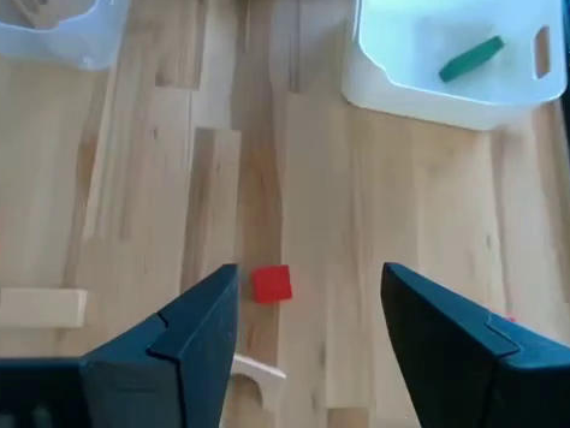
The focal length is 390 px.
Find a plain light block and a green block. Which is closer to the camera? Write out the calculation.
Plain light block: pixel (31, 307), depth ≈ 30.7 cm
Green block: pixel (478, 55), depth ≈ 41.4 cm
Comparison: 30.7 < 41.4
Closer to the camera: plain light block
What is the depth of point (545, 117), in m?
0.437
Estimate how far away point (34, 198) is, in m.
0.340
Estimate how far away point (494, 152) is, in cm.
41.8
